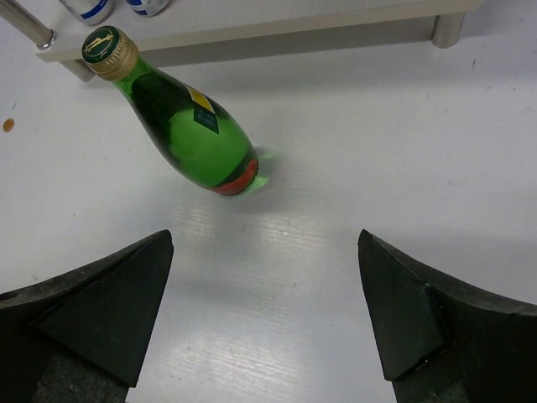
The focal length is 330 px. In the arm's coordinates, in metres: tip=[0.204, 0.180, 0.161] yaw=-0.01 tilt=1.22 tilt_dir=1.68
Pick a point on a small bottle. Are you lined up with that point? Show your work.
Small bottle: pixel (148, 12)
Going straight down, the gripper lands at: (325, 274)
Offset right in the image ≈ -0.168 m
Offset up in the image ≈ 0.275 m
Image right, in the arm's axes = (cos(yaw), sin(yaw)) = (cos(-0.01), sin(-0.01)) = (1.000, -0.010)
Image up, in the arm's axes = (-sin(yaw), cos(yaw)) = (0.010, 1.000)
Move = offset right * image right + offset up * image up = -0.168 * (1.000, -0.010) + 0.275 * (0.010, 1.000) = (-0.165, 0.277) m
Target = tip + move = (0.204, 0.180) + (-0.165, 0.277) = (0.039, 0.457) m
Distance to move = sqrt((-0.165)^2 + 0.277^2) = 0.322 m
Lined up (within 0.02 m)? 0.322 >= 0.02, so no
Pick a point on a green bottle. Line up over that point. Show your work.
Green bottle: pixel (200, 138)
Going straight down, the gripper lands at: (325, 274)
Offset right in the image ≈ -0.070 m
Offset up in the image ≈ 0.089 m
Image right, in the arm's axes = (cos(yaw), sin(yaw)) = (cos(-0.01), sin(-0.01)) = (1.000, -0.010)
Image up, in the arm's axes = (-sin(yaw), cos(yaw)) = (0.010, 1.000)
Move = offset right * image right + offset up * image up = -0.070 * (1.000, -0.010) + 0.089 * (0.010, 1.000) = (-0.069, 0.090) m
Target = tip + move = (0.204, 0.180) + (-0.069, 0.090) = (0.135, 0.270) m
Distance to move = sqrt((-0.069)^2 + 0.090^2) = 0.113 m
Lined up before moving (within 0.02 m)? 0.113 >= 0.02, so no
